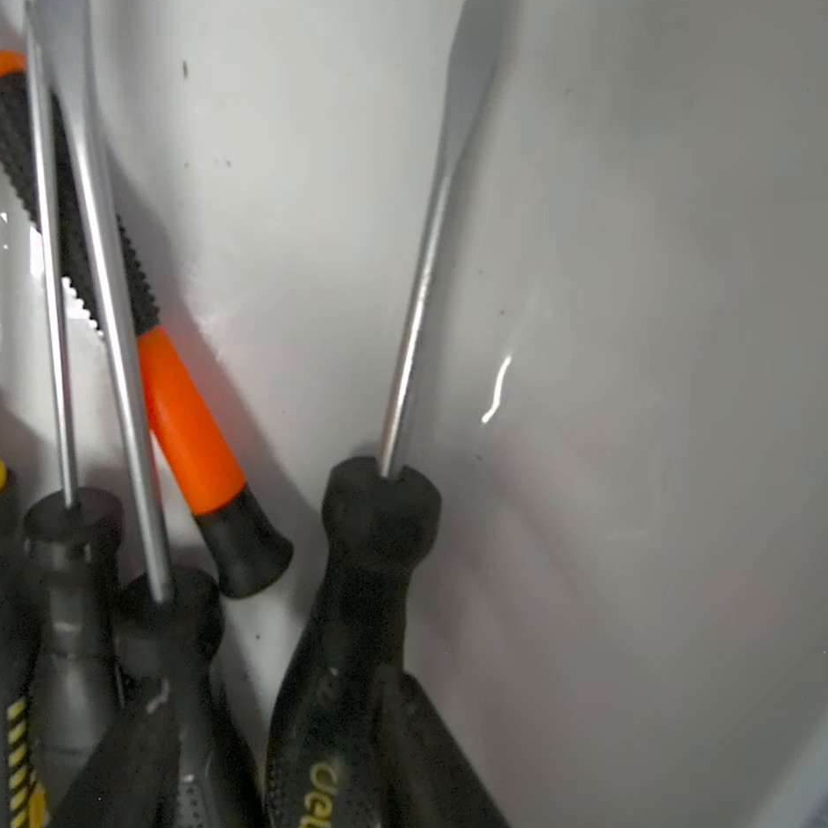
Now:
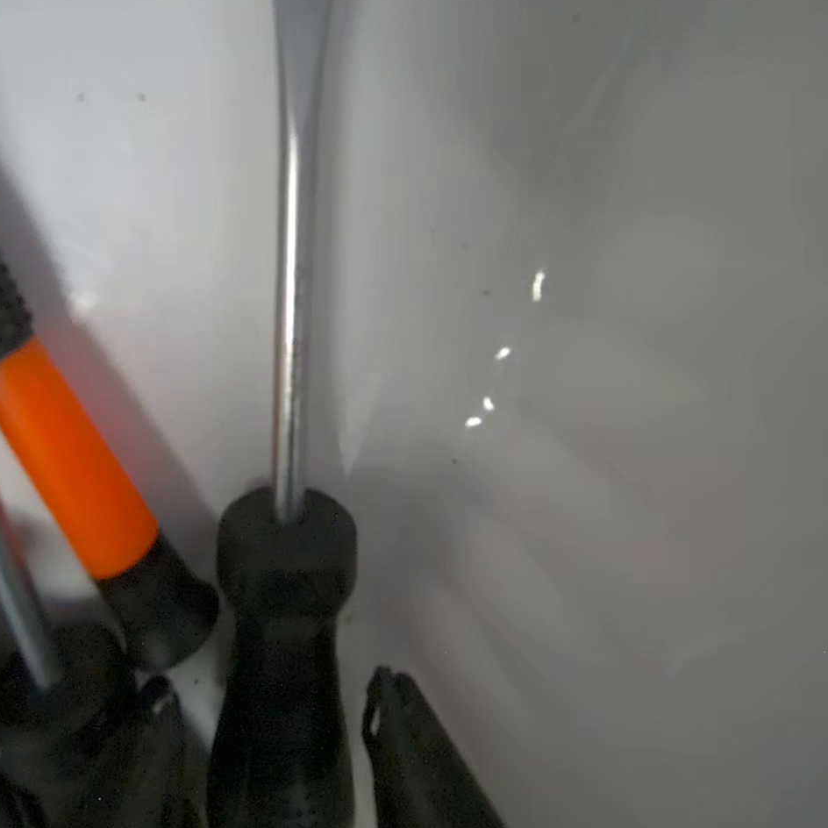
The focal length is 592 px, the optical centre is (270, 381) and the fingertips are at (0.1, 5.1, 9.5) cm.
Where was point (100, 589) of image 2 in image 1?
[199, 527]
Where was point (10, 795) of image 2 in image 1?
[116, 682]
